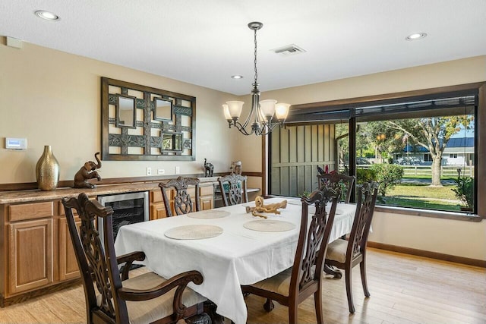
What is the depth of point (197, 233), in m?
2.09
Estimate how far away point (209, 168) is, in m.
5.06
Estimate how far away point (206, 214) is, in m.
2.75
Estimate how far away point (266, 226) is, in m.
2.31
